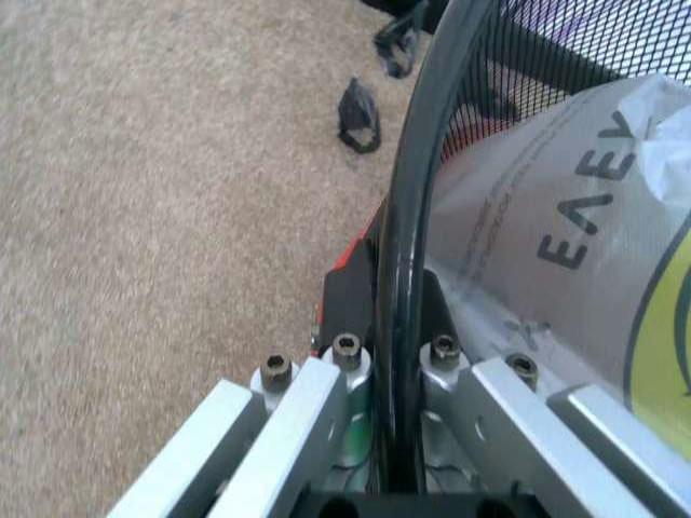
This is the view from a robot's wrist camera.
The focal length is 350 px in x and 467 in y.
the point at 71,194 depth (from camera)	31 centimeters.
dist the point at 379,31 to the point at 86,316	39 centimeters.
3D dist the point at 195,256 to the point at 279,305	9 centimeters.
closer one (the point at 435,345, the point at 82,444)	The point at 435,345.
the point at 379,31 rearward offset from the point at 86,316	13 centimeters.
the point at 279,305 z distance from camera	36 centimeters.
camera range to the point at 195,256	34 centimeters.
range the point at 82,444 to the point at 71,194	16 centimeters.
